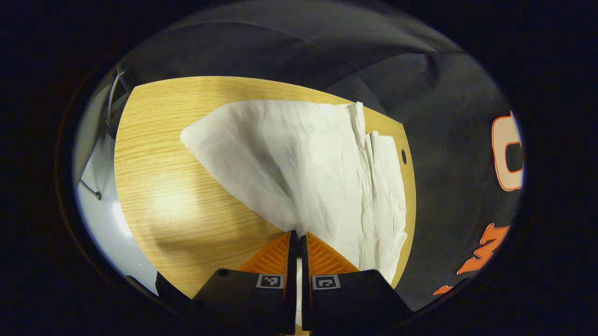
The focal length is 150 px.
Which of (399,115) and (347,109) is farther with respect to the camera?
(399,115)

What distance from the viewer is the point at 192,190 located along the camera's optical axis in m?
0.10

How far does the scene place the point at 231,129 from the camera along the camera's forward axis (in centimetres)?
12.4

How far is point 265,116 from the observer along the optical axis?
144 millimetres

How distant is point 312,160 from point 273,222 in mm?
88

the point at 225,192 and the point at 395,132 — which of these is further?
the point at 395,132

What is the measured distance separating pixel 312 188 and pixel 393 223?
274 mm

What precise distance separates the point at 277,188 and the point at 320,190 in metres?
0.06

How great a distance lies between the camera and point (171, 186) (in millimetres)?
93

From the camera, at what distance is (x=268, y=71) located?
429 millimetres

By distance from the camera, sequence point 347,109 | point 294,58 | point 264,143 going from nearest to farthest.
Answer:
point 264,143 < point 347,109 < point 294,58

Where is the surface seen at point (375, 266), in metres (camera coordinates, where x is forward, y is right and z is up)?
(0.220, 0.159, -0.228)

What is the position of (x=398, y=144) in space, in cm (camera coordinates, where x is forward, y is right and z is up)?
(41.7, 33.4, 9.9)

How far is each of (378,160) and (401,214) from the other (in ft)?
0.68

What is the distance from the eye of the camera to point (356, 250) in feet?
0.66

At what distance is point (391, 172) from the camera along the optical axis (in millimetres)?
299

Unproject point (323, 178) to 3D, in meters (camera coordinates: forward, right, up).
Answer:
(0.176, 0.029, -0.010)

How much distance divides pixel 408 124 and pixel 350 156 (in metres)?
0.49

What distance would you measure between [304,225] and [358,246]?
0.13 m

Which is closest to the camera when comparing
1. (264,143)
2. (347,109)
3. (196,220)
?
(196,220)

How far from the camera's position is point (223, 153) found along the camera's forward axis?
121 mm

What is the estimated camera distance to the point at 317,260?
0.09 m

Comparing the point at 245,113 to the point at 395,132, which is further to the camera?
the point at 395,132
